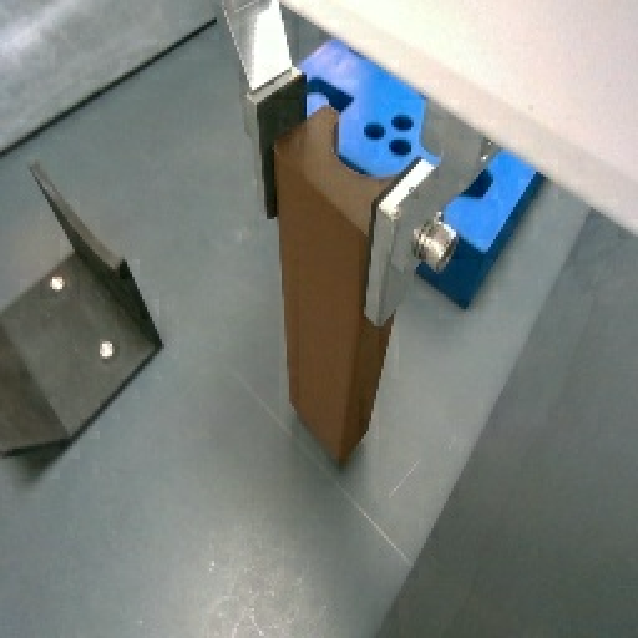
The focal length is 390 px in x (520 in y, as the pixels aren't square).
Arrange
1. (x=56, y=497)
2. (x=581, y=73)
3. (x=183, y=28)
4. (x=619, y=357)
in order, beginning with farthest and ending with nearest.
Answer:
(x=183, y=28) > (x=56, y=497) > (x=619, y=357) > (x=581, y=73)

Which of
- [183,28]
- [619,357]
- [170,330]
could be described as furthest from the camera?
[183,28]

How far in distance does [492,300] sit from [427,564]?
0.17m

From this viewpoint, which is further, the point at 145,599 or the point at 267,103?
the point at 145,599

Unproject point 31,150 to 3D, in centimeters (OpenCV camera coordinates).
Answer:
(-30.5, -13.7, 41.8)

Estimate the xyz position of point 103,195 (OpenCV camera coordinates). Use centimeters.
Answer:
(-20.6, -9.2, 38.2)

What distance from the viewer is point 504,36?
0.07 metres

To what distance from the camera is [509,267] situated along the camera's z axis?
0.33m

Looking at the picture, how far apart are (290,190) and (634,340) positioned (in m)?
0.22

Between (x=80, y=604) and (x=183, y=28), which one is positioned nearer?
(x=80, y=604)

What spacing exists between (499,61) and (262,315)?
25.7cm

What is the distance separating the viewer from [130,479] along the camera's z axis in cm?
25.4

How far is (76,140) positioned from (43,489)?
30.1 cm

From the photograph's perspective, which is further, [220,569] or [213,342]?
[213,342]

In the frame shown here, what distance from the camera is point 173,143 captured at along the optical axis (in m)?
0.42

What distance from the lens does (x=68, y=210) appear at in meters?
0.29

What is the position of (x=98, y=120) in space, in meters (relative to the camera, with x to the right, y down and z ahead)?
(-0.244, -0.170, 0.441)

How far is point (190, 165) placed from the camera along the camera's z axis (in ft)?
1.31

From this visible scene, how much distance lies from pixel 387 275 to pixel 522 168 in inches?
9.82

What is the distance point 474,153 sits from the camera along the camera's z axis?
0.09 m

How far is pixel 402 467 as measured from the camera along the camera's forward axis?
253 millimetres

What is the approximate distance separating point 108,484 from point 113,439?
24 mm

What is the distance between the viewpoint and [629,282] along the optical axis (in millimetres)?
255
